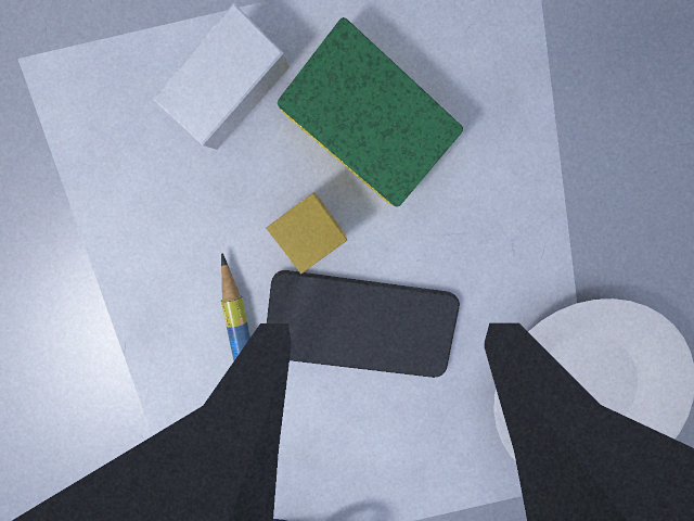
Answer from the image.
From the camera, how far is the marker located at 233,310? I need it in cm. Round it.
31 cm.
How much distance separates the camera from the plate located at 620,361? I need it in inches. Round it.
The plate located at 620,361 sits about 14 in away.
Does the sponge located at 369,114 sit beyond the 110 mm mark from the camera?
yes
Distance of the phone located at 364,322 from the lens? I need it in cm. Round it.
Somewhere near 32 cm.
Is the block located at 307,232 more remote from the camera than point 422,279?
no
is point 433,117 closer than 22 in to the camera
yes
